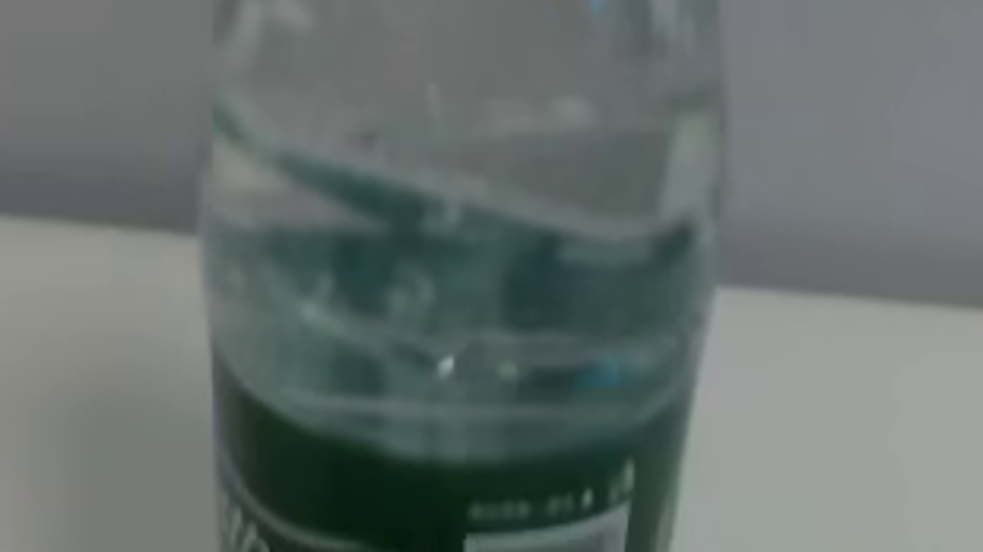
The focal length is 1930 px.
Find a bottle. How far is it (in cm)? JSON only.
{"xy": [467, 172], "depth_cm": 19.3}
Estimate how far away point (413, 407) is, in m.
0.204
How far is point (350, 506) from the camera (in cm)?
21.3
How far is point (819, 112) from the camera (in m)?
0.382
